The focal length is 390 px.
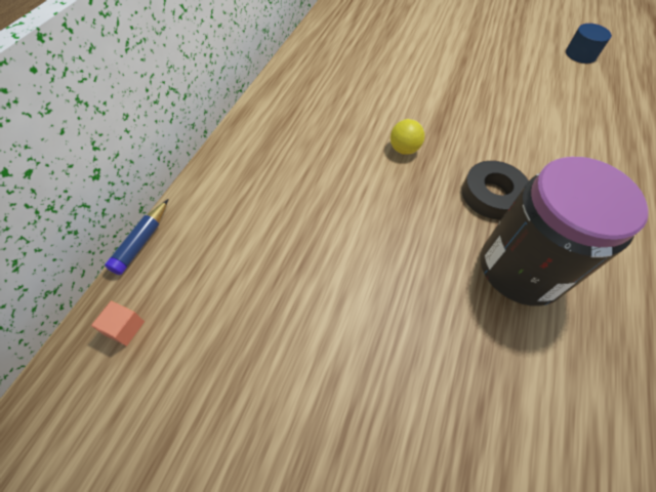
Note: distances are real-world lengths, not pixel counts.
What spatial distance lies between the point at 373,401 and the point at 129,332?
0.705ft

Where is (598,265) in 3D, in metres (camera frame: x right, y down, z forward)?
(0.207, 0.015, 0.296)

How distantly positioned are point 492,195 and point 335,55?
31.8 cm

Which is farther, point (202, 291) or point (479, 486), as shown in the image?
point (202, 291)

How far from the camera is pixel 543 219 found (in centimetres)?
28.7

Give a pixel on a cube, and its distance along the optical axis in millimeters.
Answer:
(118, 323), 320 millimeters

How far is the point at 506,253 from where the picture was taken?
33.3 cm

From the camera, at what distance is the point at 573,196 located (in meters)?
0.283

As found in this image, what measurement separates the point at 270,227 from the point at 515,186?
0.268 metres

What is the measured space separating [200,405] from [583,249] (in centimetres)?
31.7

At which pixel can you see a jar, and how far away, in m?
(562, 230), 0.277 m

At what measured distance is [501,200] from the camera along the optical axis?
1.336ft

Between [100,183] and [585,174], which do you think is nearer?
[585,174]

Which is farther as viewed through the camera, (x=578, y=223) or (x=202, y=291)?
(x=202, y=291)

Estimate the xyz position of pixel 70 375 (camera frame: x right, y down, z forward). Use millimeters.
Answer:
(-215, 108, 321)

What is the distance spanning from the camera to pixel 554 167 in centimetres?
29.7

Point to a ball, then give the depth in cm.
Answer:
[407, 136], 43.3 cm

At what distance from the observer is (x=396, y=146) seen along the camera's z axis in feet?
1.461

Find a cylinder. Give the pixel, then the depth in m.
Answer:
(587, 43), 0.548 m

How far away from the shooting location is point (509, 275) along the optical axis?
34.1cm

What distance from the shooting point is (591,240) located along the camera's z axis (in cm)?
27.0
